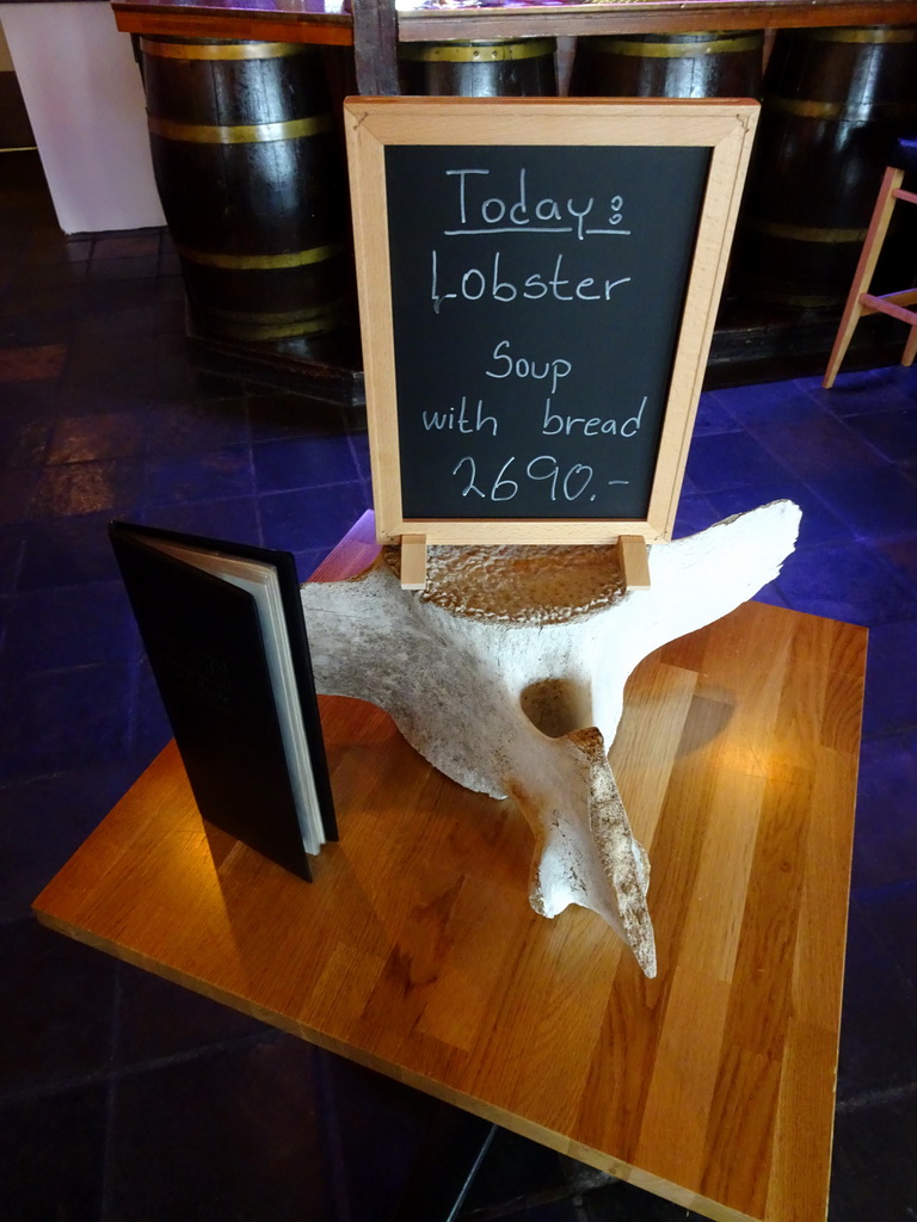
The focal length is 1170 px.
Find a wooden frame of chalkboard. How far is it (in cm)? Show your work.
Pixel: (540, 307)
Endpoints: (496, 542), (576, 102)
Apparent size = √((576 − 496)² + (542 − 102)²) = 447 px
Real size ≈ 46.1 cm
Depth = focal length × real size / apparent size = 1170 × 46.1 / 447 = 120.7 cm
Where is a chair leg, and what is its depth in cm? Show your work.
Pixel: (863, 271)
Endpoints: (826, 389), (896, 171)
Apparent size = √((896 − 826)² + (389 − 171)²) = 229 px
Real size ≈ 54.0 cm
Depth = focal length × real size / apparent size = 1170 × 54.0 / 229 = 275.9 cm
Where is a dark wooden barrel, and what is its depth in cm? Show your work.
Pixel: (251, 186)
Endpoints: (214, 42), (290, 338)
Apparent size = √((290 − 214)² + (338 − 42)²) = 306 px
Real size ≈ 70.0 cm
Depth = focal length × real size / apparent size = 1170 × 70.0 / 306 = 267.6 cm
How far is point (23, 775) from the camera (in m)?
1.94
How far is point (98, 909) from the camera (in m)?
1.24
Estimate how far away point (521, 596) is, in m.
1.30
